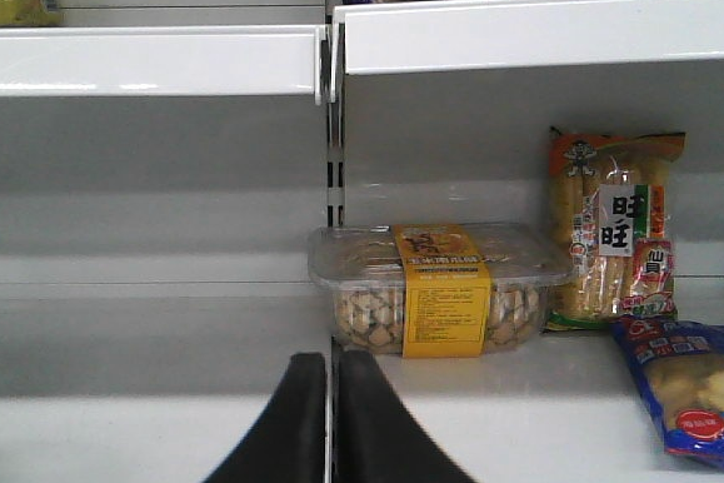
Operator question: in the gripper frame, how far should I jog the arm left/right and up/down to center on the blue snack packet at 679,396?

right: 26.4cm and down: 20.0cm

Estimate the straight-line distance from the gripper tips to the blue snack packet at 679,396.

~43.8cm

